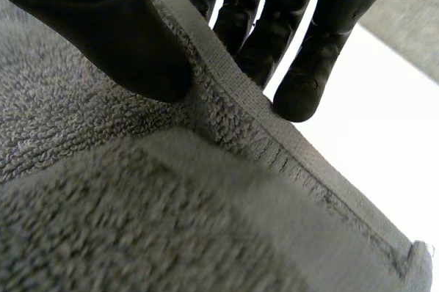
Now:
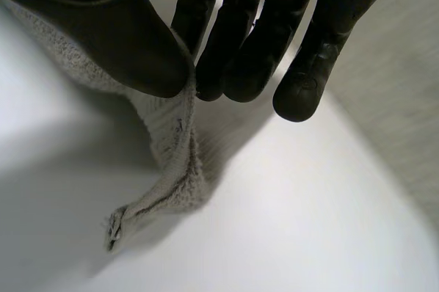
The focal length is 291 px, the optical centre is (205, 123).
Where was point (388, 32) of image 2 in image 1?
out of view
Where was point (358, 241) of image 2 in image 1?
out of view
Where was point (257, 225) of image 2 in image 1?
out of view
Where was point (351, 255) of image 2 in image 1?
out of view
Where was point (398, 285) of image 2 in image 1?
out of view
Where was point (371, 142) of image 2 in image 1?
out of view
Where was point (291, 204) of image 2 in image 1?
out of view
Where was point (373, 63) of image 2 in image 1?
out of view
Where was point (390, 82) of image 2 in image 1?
out of view
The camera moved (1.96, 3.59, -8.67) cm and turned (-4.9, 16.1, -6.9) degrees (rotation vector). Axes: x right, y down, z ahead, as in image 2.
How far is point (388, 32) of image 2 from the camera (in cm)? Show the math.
Match in image 1: out of view, so can't triangulate
Estimated depth ≈ 54.0 cm
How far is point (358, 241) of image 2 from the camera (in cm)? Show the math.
Match in image 1: out of view, so can't triangulate
Estimated depth ≈ 38.9 cm
